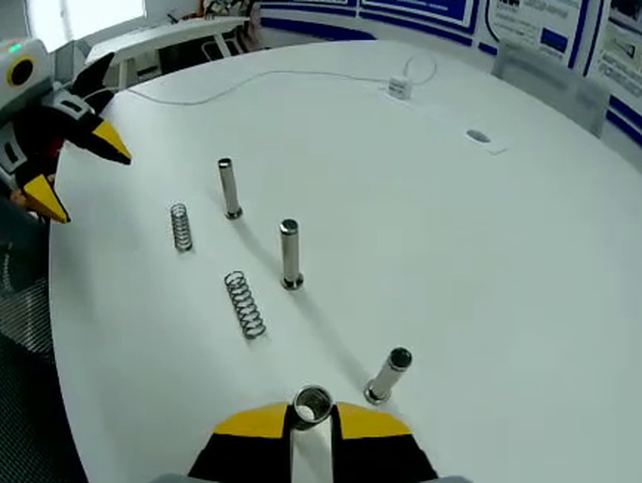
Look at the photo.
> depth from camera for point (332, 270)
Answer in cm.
approx. 24.6 cm
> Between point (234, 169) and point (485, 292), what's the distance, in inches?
approx. 11.3 in
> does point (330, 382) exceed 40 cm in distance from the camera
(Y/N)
N
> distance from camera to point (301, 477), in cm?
approx. 14.1 cm
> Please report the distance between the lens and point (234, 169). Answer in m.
approx. 0.341 m
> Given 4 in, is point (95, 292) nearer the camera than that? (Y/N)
N
